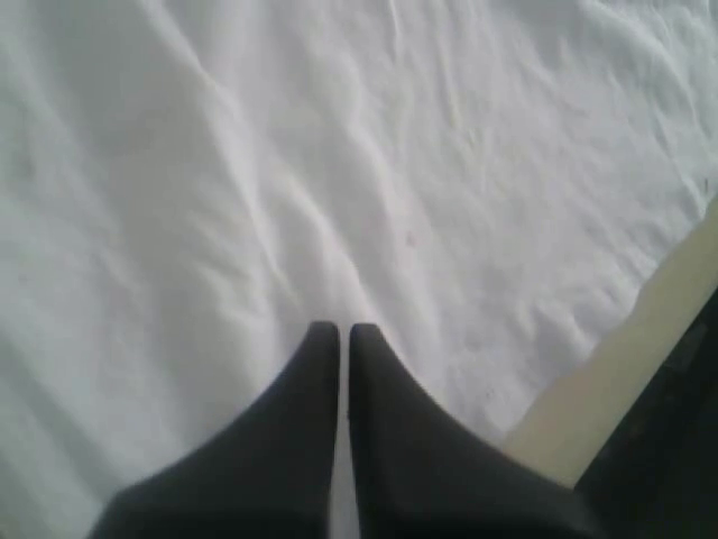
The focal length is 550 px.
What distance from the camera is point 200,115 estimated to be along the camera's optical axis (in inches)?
6.42

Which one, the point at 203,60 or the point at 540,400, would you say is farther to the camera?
the point at 540,400

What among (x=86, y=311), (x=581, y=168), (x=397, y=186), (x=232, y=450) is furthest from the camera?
(x=581, y=168)

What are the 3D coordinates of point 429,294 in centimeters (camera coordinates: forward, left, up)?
(19.9, -2.6, -1.8)

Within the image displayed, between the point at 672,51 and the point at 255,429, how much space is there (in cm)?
29.6

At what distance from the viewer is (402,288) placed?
0.194m

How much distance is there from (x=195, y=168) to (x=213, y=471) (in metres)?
0.115

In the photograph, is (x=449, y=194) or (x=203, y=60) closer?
(x=203, y=60)

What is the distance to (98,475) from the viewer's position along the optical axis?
0.143m

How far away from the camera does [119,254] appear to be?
15.1 cm

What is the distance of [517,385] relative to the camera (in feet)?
0.711

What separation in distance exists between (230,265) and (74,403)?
0.175ft

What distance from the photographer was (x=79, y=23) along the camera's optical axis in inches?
5.91

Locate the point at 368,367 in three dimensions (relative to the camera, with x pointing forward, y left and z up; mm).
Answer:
(94, -2, -21)

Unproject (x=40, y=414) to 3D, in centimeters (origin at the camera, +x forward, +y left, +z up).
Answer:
(14.0, 7.9, -4.3)

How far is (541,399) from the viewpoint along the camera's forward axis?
22.4cm

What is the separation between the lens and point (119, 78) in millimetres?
154

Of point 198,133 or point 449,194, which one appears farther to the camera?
point 449,194

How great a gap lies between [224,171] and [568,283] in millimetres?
150

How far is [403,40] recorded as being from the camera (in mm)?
204

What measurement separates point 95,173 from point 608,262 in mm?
207

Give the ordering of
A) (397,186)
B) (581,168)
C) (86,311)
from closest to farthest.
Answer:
(86,311), (397,186), (581,168)

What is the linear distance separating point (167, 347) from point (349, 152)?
8.5 centimetres
